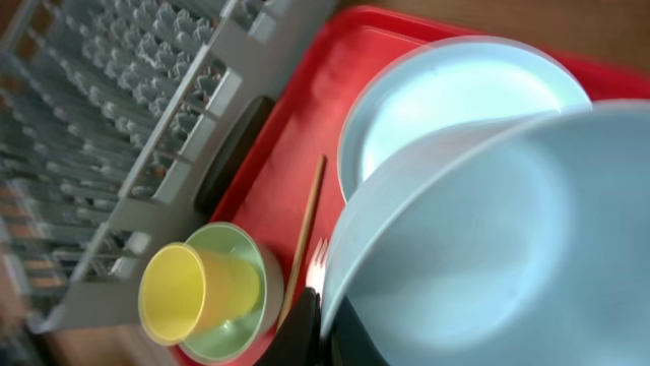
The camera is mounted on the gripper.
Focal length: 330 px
[request] Hey, which is nearer the camera, point column 418, row 65 or the bowl at column 489, row 234? Reply in plain English.
[reply] Between point column 418, row 65 and the bowl at column 489, row 234, the one more in the foreground is the bowl at column 489, row 234.
[request] Hey, which is nearer the camera, point column 106, row 257 or point column 393, row 270? Reply in plain English.
[reply] Between point column 106, row 257 and point column 393, row 270, the one more in the foreground is point column 393, row 270.
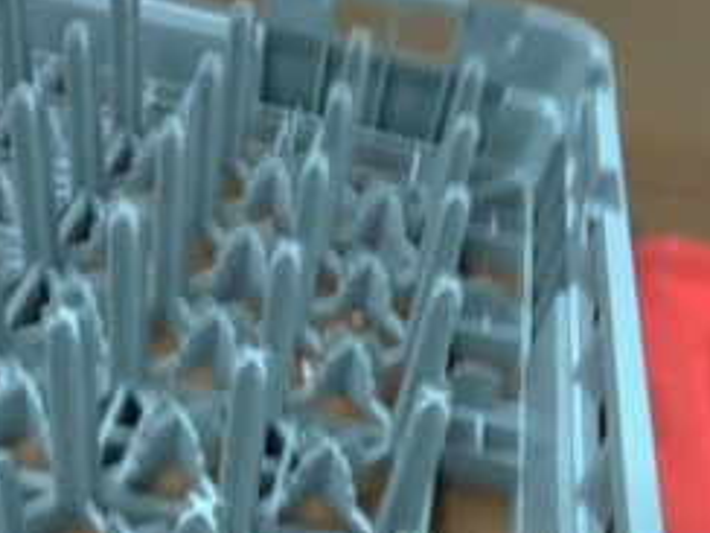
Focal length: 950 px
[request] Hey, which is nearer the camera, point column 225, row 193 or point column 641, row 458? Reply in plain English.
[reply] Between point column 225, row 193 and point column 641, row 458, the one more in the foreground is point column 641, row 458.
[request] Hey, which is nearer the camera, point column 10, row 216 or point column 251, row 132? Reply in plain English.
[reply] Between point column 10, row 216 and point column 251, row 132, the one more in the foreground is point column 10, row 216.
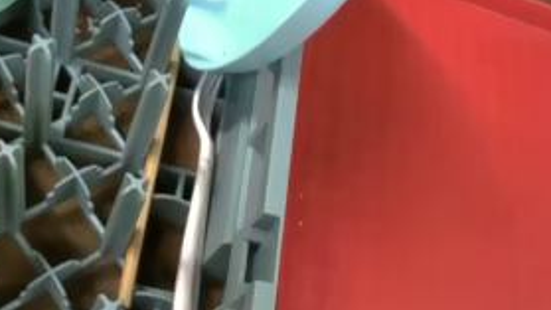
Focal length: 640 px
[request] Hey, which is nearer the camera, the white fork at column 196, row 206 or point column 234, row 297? Reply in plain English.
[reply] Between the white fork at column 196, row 206 and point column 234, row 297, the one more in the foreground is point column 234, row 297.
[request] Hey, which is nearer the camera, point column 145, row 164 or the chopstick at column 141, row 206? Reply in plain English.
[reply] Between point column 145, row 164 and the chopstick at column 141, row 206, the one more in the foreground is the chopstick at column 141, row 206.
